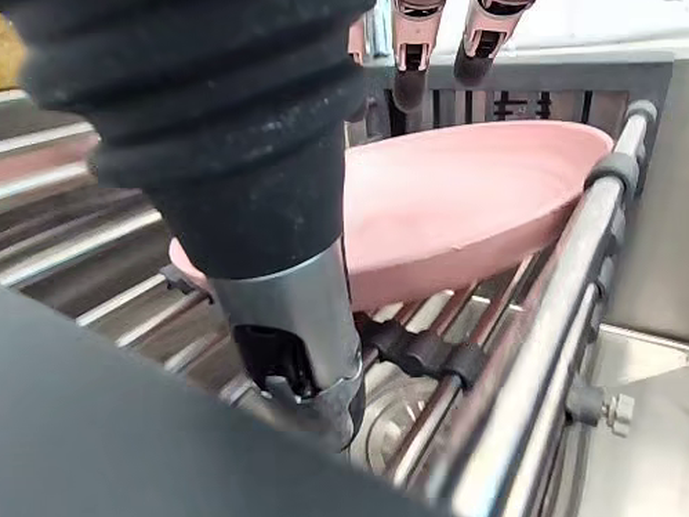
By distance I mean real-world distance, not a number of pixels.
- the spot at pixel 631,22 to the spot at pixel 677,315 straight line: 25 cm
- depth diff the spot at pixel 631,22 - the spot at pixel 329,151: 29 cm
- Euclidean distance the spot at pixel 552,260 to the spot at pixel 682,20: 37 cm
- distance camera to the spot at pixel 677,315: 30 cm
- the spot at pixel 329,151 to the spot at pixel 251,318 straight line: 3 cm
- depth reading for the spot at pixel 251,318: 7 cm
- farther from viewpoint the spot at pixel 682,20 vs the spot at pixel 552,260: the spot at pixel 682,20
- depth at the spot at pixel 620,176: 14 cm
